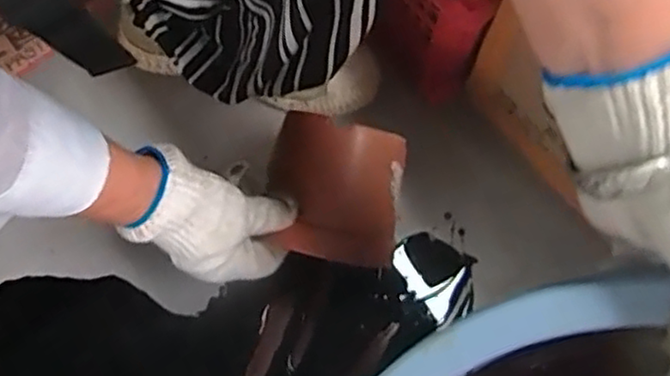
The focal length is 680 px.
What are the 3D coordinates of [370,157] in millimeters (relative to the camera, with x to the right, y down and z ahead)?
(27, -23, 509)

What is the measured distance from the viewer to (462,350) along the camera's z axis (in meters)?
0.296

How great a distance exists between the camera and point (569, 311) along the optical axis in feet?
0.905

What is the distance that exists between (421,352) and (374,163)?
0.230 meters

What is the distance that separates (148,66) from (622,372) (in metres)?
0.456

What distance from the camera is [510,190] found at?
0.625 metres

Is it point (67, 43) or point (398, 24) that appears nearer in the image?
point (67, 43)

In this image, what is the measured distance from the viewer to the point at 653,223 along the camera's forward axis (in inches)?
9.43

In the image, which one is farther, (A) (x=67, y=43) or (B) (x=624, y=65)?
(A) (x=67, y=43)

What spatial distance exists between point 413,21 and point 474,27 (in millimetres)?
75

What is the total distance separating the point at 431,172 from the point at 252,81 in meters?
0.211

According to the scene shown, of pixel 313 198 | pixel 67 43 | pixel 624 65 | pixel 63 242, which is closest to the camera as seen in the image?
pixel 624 65

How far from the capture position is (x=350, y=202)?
1.661ft

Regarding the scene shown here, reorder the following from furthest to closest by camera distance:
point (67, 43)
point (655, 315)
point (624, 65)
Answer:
point (67, 43) → point (655, 315) → point (624, 65)

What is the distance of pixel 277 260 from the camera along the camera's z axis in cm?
48.5

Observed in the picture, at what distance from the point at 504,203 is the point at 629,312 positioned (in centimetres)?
35.5

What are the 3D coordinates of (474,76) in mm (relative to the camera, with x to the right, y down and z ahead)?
(124, -99, 603)

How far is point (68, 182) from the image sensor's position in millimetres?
356

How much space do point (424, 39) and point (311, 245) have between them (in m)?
0.223

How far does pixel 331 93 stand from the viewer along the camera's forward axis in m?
0.608

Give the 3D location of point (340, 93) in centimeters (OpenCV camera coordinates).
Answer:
(0.5, -8.5, 60.9)

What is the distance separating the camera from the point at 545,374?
416 mm

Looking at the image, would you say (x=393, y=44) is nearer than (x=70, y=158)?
No
